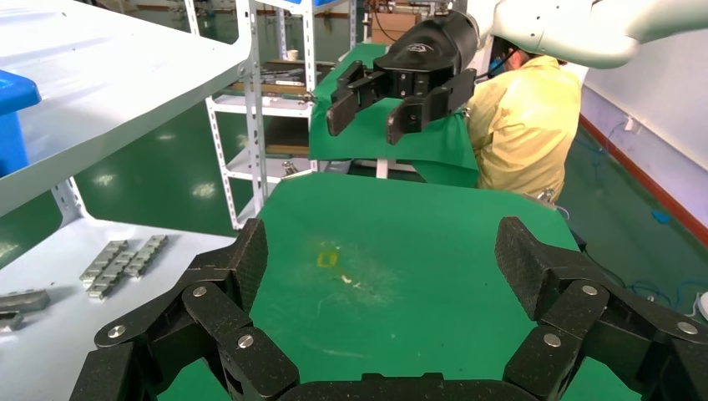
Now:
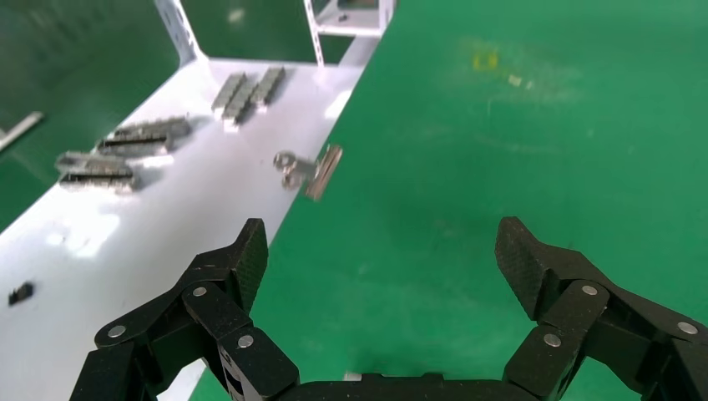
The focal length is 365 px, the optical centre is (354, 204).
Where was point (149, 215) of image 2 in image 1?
out of view
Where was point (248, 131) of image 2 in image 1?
[114, 303]
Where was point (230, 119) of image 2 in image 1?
[97, 292]
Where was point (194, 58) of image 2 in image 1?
[79, 217]
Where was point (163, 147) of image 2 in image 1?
[8, 325]
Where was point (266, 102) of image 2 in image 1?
[141, 272]
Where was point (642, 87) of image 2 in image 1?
[439, 290]
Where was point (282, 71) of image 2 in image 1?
[165, 240]
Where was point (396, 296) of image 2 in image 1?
out of view
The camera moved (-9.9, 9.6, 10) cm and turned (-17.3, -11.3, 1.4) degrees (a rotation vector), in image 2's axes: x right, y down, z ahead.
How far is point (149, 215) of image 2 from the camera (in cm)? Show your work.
In image 1: out of view, so can't triangulate
Depth: about 45.4 cm
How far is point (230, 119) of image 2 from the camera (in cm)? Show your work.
In image 1: (97, 292)
Lens distortion: small
With the camera's turn undone = (97, 292) rotated by (17.3, 11.3, -1.4) degrees = (198, 181)
Shift in y = 181 - 119 = 62 px
Pixels from centre = 181 - 204 = -23 px
Depth = (focal length * move down - pixels from centre * move ahead) / shift = (365 * 9.6 - (-23) * 10) / 62 = (3504 - (-230)) / 62 = 3734 / 62 = 60.2 cm
